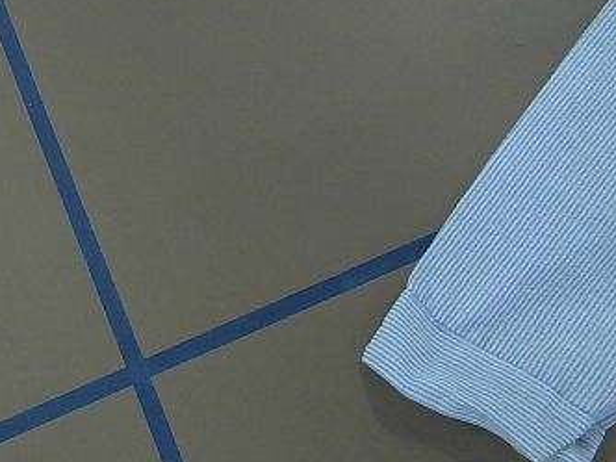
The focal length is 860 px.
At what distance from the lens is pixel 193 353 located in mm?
449

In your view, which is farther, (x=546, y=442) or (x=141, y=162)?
(x=141, y=162)

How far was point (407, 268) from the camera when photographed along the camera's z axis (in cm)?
45.9

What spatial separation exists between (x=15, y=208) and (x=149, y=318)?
0.324ft

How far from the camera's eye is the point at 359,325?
0.452 meters

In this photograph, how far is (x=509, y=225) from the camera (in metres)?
0.459

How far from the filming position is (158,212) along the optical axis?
46.5cm

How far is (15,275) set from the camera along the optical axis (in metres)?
0.458

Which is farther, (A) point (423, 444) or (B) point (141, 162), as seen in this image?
(B) point (141, 162)

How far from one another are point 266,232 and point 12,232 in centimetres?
14.1

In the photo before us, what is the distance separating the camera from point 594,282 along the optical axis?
45.6 cm

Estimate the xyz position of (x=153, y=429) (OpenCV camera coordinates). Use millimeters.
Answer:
(-79, 102, 441)

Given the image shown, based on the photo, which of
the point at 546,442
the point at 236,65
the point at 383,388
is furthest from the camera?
the point at 236,65

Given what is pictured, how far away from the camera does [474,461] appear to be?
43.8 centimetres

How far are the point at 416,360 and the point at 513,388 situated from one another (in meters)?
0.046

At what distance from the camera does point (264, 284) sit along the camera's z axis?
0.457 meters

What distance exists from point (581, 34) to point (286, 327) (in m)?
0.226

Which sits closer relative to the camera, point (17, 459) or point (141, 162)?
point (17, 459)

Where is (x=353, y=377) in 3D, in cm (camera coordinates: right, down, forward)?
(2.2, 7.4, 44.7)

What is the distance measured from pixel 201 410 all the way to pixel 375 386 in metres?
0.089

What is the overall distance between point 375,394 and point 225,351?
0.079 meters

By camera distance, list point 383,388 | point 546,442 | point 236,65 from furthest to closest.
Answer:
point 236,65, point 383,388, point 546,442

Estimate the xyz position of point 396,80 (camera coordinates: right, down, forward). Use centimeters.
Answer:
(4.8, -8.3, 48.1)
